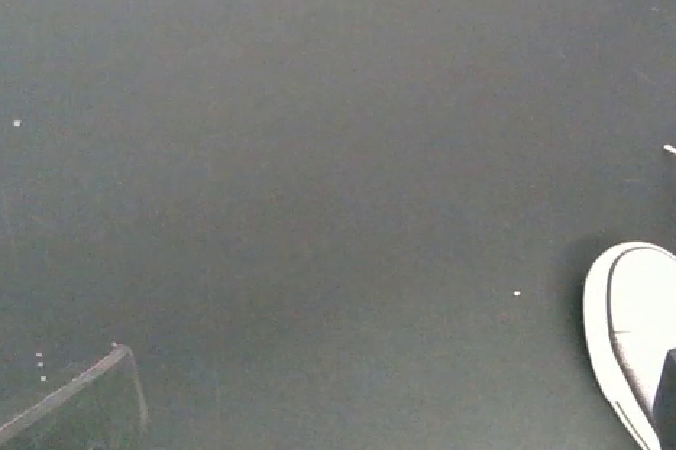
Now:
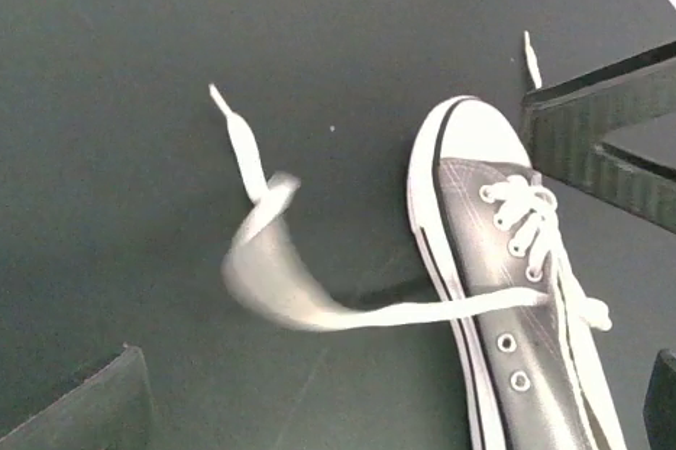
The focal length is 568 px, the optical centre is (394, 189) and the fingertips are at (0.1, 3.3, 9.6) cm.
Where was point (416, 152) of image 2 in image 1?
[587, 316]
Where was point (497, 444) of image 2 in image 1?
out of view
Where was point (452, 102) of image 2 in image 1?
[612, 257]
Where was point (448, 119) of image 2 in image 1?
[611, 283]
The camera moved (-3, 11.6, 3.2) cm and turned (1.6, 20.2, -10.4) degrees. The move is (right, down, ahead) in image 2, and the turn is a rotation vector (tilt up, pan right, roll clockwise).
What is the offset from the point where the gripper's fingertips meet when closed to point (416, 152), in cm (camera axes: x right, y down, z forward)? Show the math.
Same point in image 1: (587, 316)
Lens distortion: small
Without the rotation = (587, 316) rotated by (-1.6, -20.2, 10.4) degrees = (355, 340)
Parallax in y = 340 − 152 = 188 px
Pixels from centre = 340 − 189 = 151 px
Depth = (focal length × move down − pixels from centre × move ahead) ÷ parallax = (568 × 11.6 − 151 × 3.2) ÷ 188 = (6588.8 − 483.2) ÷ 188 = 6105.6 ÷ 188 = 32.5 cm
Right of the camera = (x − centre x) × depth ÷ focal length = (416 − 394) × 32.5 ÷ 568 = 1.3 cm
Down from the camera = (y − centre y) × depth ÷ focal length = (152 − 189) × 32.5 ÷ 568 = -2.1 cm
Offset = (right, down, depth) − fingertips = (1.3, -2.1, 32.5) − (0.1, 3.3, 9.6) = (1.2, -5.4, 22.9) cm
Would closing now pinch that exact spot? no
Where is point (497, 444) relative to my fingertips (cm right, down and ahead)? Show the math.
Same point in image 1: out of view, so can't triangulate
Depth ≈ 25.6 cm
Right of the camera = (x − centre x) × depth ÷ focal length = (497 − 394) × 25.6 ÷ 568 = 4.6 cm
Down from the camera = (y − centre y) × depth ÷ focal length = (444 − 189) × 25.6 ÷ 568 = 11.5 cm
Offset = (right, down, depth) − fingertips = (4.6, 11.5, 25.6) − (0.1, 3.3, 9.6) = (4.5, 8.2, 16.0) cm
Would closing now pinch that exact spot? no
